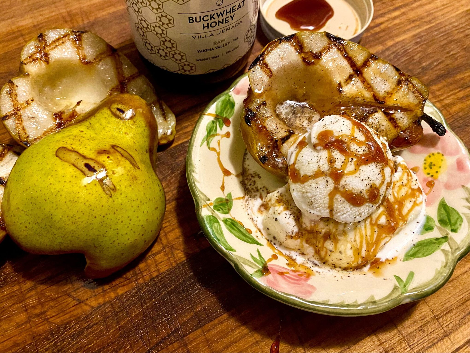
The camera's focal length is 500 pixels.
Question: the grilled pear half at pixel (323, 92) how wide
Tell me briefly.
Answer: Around 9 cm, I'd say.

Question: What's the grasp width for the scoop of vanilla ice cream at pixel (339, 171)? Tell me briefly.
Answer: 6 cm, roughly.

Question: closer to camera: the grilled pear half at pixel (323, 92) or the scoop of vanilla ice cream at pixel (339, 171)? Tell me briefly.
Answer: Looks like the scoop of vanilla ice cream.

